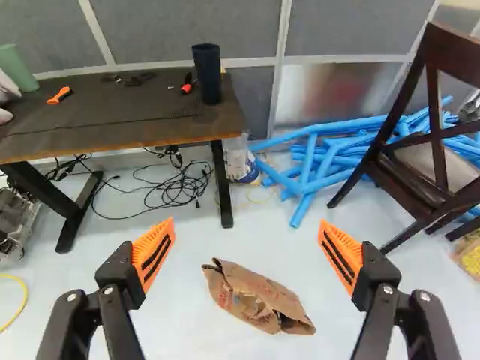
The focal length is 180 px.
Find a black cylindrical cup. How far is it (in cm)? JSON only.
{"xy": [205, 52], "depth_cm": 52.0}
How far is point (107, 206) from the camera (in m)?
1.126
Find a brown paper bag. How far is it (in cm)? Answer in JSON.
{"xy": [253, 298], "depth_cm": 55.2}
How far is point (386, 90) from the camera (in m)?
1.242
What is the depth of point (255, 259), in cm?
93.1
